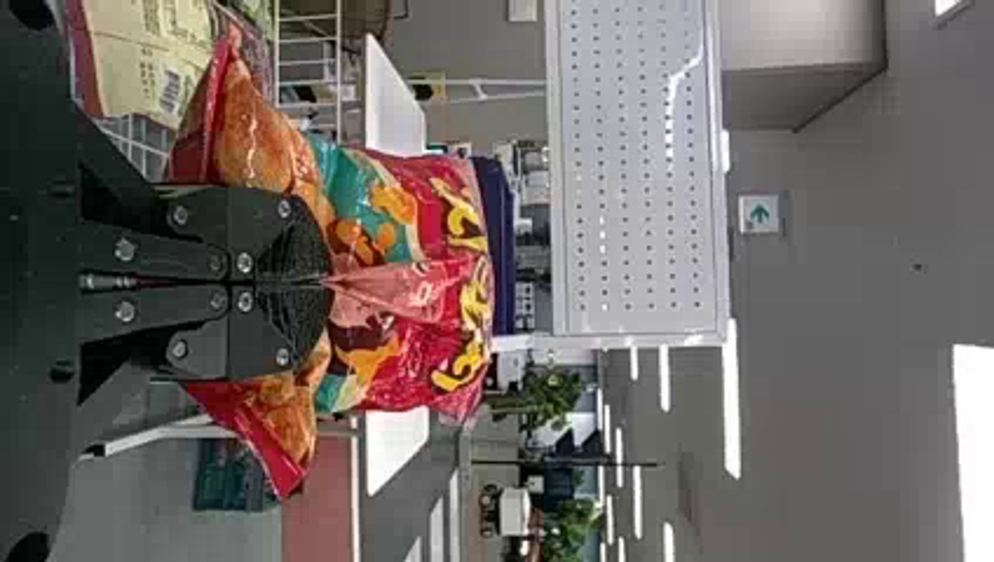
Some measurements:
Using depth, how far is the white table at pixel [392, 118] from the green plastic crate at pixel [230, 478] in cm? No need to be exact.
Roughly 133 centimeters.
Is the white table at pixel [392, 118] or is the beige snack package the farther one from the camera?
Probably the white table.
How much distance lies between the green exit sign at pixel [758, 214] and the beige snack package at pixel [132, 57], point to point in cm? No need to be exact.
It's about 326 centimeters.
